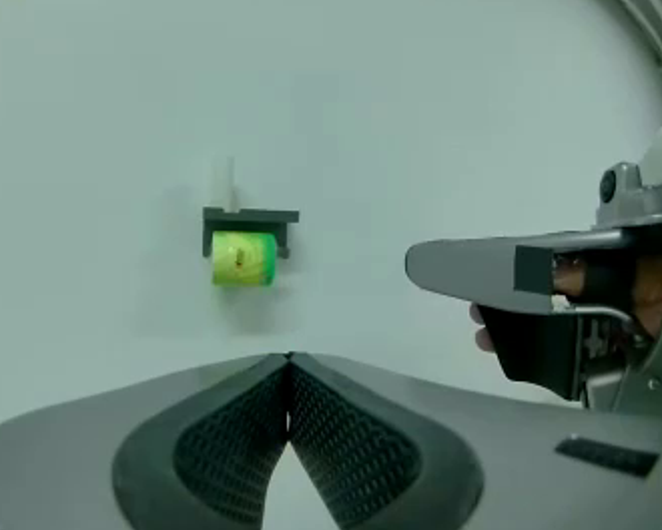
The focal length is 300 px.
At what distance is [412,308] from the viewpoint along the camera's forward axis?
2.513ft

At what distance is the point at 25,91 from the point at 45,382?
60.1cm

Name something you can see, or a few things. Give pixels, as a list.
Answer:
- holder (247, 225)

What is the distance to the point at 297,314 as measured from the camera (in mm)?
652

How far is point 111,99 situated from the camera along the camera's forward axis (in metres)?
0.428

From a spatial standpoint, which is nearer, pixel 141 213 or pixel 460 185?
pixel 141 213

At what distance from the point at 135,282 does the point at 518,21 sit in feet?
4.754

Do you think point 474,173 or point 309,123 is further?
point 474,173

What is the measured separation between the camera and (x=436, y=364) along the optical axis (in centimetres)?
83.1

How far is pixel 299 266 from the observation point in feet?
2.086

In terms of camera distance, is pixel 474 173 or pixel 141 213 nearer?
pixel 141 213

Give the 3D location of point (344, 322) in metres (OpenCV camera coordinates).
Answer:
(0.030, 0.129, 0.698)

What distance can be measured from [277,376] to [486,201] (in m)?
0.878

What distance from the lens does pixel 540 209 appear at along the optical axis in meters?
0.934

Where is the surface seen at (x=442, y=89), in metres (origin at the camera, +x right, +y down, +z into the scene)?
(0.312, -0.454, 0.707)

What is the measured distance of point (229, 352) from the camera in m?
0.608

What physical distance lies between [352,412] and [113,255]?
58.3 cm

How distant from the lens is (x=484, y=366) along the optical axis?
3.011ft
